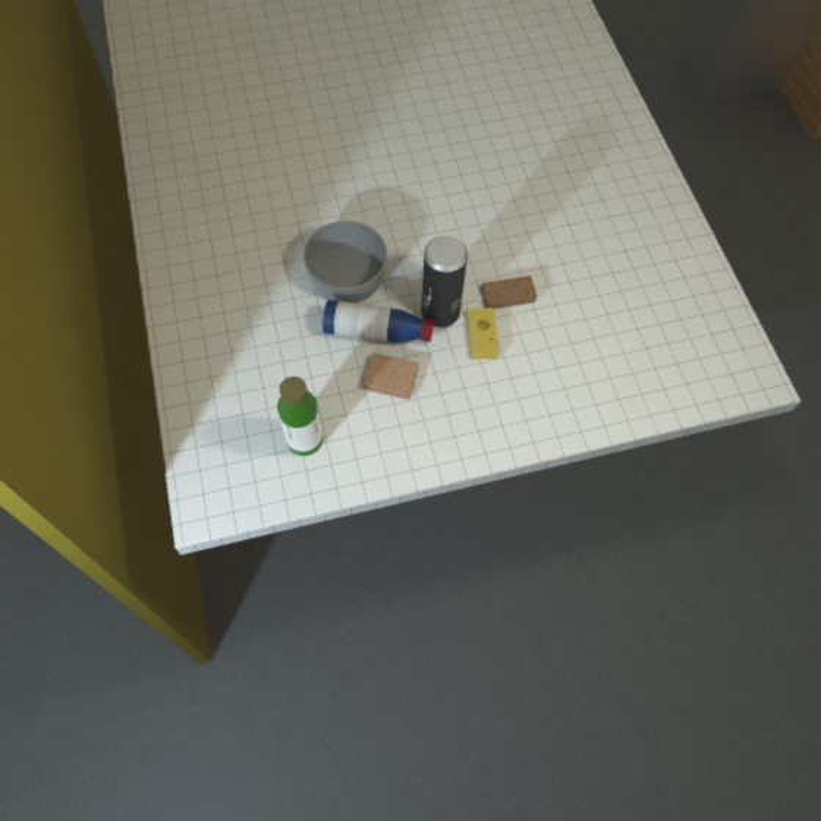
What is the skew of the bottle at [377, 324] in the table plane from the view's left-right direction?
Approx. 8°.
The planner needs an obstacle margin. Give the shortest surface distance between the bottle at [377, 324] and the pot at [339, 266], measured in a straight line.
Approx. 0.011m.
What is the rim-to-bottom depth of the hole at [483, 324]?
Approx. 0.012m.
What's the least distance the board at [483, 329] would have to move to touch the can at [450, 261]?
Approx. 0.008m.
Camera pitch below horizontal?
Approx. 64°.
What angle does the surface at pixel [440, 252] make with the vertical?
Approx. 90°.
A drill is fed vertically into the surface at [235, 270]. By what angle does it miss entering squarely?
Approx. 0°.
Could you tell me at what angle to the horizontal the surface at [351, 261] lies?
Approx. 0°.
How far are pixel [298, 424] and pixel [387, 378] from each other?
Approx. 0.161m.
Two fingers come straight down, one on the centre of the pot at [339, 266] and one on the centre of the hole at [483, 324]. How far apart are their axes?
Approx. 0.204m.
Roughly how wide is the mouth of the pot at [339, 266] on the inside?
Approx. 0.108m.
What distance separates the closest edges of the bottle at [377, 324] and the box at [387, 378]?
Approx. 0.018m.
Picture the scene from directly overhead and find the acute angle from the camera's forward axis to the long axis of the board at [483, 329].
Approx. 5°.
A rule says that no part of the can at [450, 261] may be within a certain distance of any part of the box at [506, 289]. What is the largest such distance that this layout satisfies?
Approx. 0.036m.
